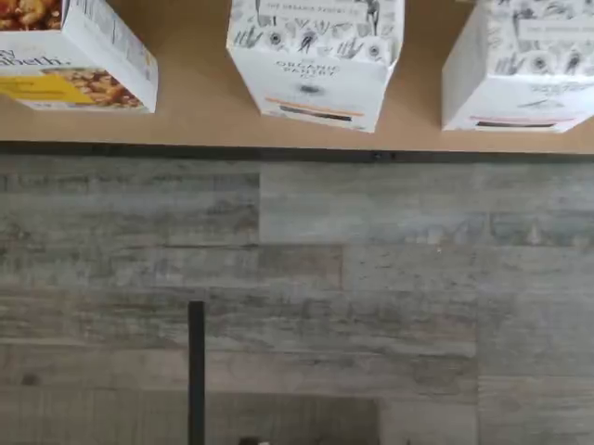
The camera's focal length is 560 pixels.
In the real scene, the point at [349, 382] and the point at [558, 83] are separated by 14.9 inches, point to point.
In the real scene, the point at [124, 428] and the point at [244, 145] are separated by 13.9 inches, point to point.
In the real scene, the point at [568, 347] and the point at [132, 171] are separated by 21.0 inches, point to point.
Ranking the point at [132, 171] and the point at [558, 83] by depth, the farther comes out as the point at [132, 171].
The z-distance from the camera to the point at [452, 301] is 24.7 inches.
From the lens, the point at [349, 382] is about 24.8 inches away.
The z-distance from the camera to the point at [244, 145] is 23.0 inches.
